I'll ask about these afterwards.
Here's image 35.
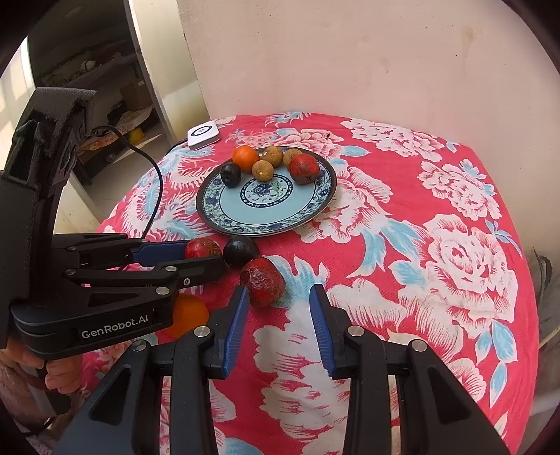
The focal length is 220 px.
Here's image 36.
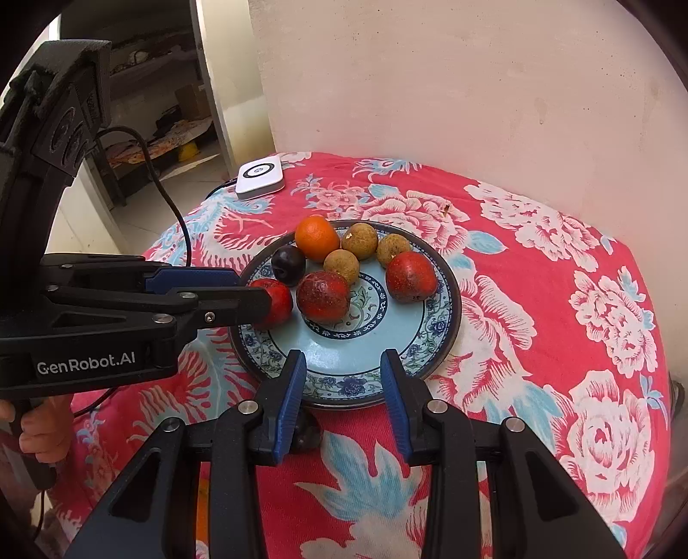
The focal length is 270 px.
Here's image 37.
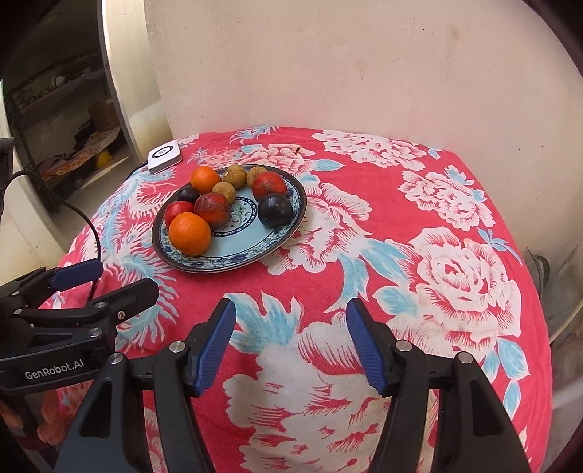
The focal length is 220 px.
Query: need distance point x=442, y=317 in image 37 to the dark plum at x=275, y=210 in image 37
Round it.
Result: I get 15 centimeters.
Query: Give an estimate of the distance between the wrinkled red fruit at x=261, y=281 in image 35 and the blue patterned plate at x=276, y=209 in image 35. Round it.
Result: Around 9 centimeters, point to point.
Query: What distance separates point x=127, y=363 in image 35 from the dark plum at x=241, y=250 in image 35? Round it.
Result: About 11 centimeters apart.
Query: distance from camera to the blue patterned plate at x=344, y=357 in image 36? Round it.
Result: Depth: 15 centimeters.
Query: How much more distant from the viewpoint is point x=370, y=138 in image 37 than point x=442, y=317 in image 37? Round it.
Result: Just about 19 centimeters.
